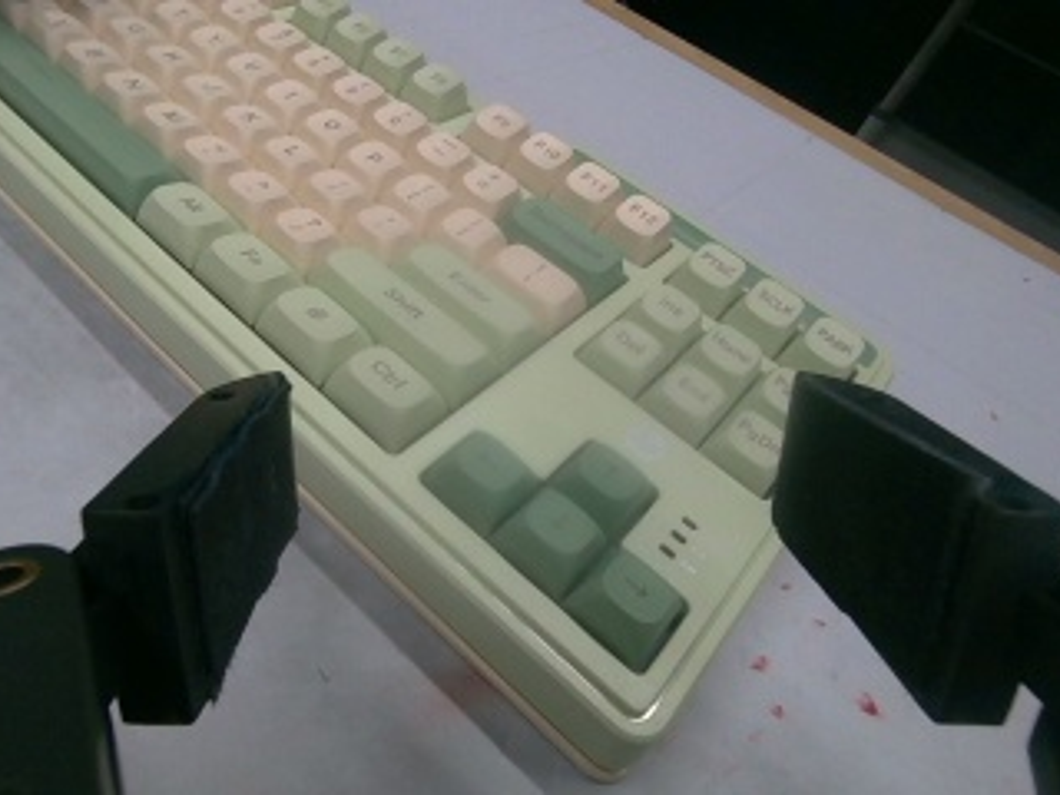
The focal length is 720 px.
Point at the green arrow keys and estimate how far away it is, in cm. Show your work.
Position in the image: (558, 525)
Endpoints: (480, 431), (680, 615)
Apparent size = √((680 − 480)² + (615 − 431)²) = 272 px
Actual size ≈ 5.4 cm
Distance from the camera = focal length × actual size / apparent size = 720 × 5.4 / 272 = 14.3 cm
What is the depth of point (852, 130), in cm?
150.7
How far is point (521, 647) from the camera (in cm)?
13.4
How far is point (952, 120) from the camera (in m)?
1.384
